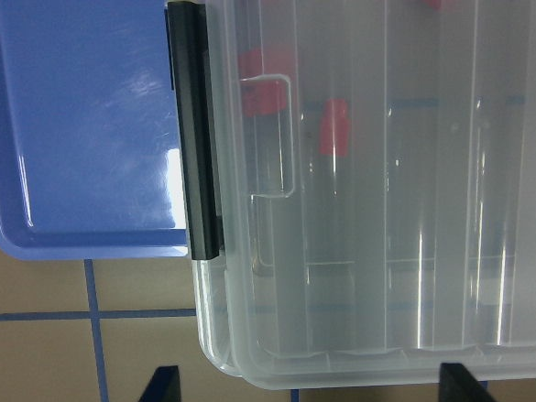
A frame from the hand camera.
**Operator check: the handle at column 184, row 16 left or right of TCP? Answer in a sentence.**
With respect to the fingers, the handle at column 184, row 16 is located on the left.

**What is the remaining forward travel for the fingers to reach the handle at column 184, row 16 (centimeters)? Answer in a sentence.**
The forward offset of the handle at column 184, row 16 from the gripper's fingertips along the gripper's axis is 13.4 centimetres.

**Teleop check: in the wrist view, should I jog up or down to line up with the handle at column 184, row 16, and how far (centimeters)? Answer in a sentence.**
Measured in the wrist cam image, the handle at column 184, row 16's vertical distance from the end effector's aim line is 17.8 centimetres up.

